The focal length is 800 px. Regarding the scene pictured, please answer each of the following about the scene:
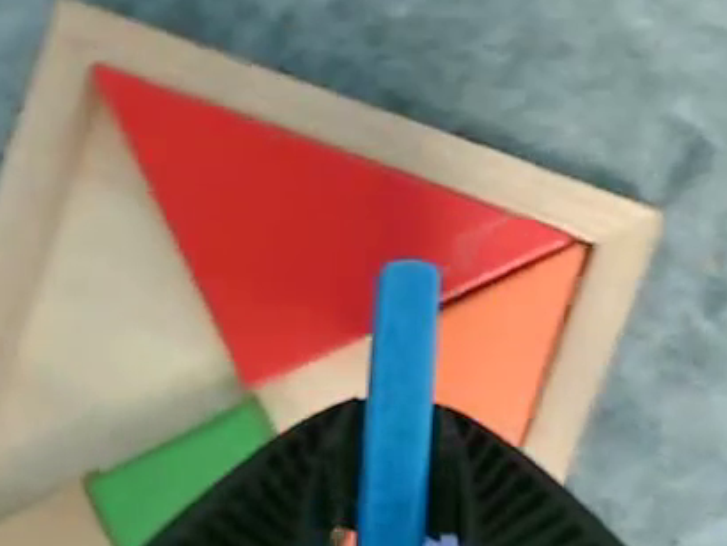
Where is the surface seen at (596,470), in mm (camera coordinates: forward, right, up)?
(157, 47, -40)

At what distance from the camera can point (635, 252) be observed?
14.7cm

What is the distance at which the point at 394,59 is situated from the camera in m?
0.161

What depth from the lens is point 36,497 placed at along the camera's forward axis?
0.551ft

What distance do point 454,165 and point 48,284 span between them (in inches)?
3.34

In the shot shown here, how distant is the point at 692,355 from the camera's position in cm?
15.4

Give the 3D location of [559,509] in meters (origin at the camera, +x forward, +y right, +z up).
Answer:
(0.098, 0.024, -0.030)

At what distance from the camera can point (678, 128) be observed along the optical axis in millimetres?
154

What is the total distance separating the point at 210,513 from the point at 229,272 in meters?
0.066

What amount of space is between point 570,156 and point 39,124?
0.103 m

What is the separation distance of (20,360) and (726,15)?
0.157 metres

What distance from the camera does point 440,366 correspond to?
15.1 cm

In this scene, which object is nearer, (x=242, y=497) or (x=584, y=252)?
(x=242, y=497)

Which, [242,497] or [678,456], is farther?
[678,456]

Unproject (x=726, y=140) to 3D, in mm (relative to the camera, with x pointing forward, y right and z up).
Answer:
(153, 72, 26)

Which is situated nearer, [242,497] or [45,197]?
[242,497]

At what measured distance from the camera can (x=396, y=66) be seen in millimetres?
161

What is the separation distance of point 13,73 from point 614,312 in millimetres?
129

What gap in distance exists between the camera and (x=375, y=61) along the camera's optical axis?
0.529 ft

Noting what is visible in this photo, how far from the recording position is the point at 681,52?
153 millimetres

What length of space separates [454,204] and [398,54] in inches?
1.35
